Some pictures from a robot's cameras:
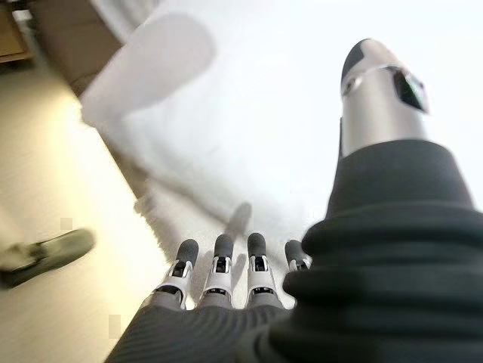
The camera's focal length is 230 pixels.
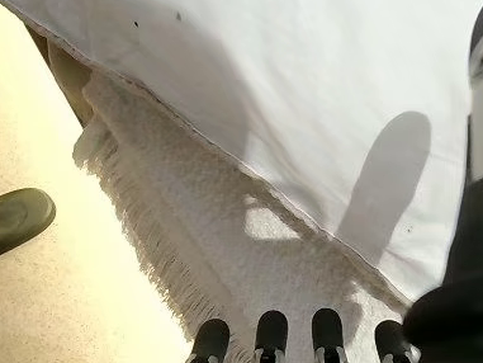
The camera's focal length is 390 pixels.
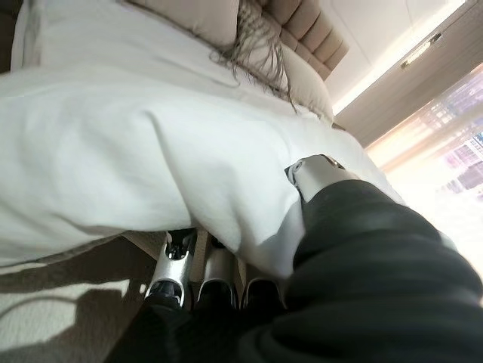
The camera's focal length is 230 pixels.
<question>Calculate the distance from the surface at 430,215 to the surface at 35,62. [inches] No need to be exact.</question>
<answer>The vector from the surface at 430,215 to the surface at 35,62 has a length of 138 in.</answer>
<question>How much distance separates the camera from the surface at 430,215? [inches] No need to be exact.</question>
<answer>In this image, the depth of the surface at 430,215 is roughly 106 in.</answer>
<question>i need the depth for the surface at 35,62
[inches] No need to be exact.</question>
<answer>In this image, the depth of the surface at 35,62 is roughly 17 in.</answer>
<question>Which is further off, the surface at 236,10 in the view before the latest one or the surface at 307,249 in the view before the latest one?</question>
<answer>Between the surface at 236,10 in the view before the latest one and the surface at 307,249 in the view before the latest one, the greater distance from the camera belongs to the surface at 307,249 in the view before the latest one.</answer>
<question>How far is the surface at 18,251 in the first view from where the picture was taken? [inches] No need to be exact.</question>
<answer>The camera is separated from the surface at 18,251 in the first view by 20 in.</answer>
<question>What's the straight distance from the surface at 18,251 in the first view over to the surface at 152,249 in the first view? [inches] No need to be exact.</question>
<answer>The estimated distance from the surface at 152,249 in the first view to the surface at 18,251 in the first view is 11 in.</answer>
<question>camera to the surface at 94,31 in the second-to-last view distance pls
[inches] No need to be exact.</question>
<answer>As far as I can tell, the surface at 94,31 in the second-to-last view is 8 in from the camera.</answer>
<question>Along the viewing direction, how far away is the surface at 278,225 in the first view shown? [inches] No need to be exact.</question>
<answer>The z-distance from the camera to the surface at 278,225 in the first view shown is 9 in.</answer>
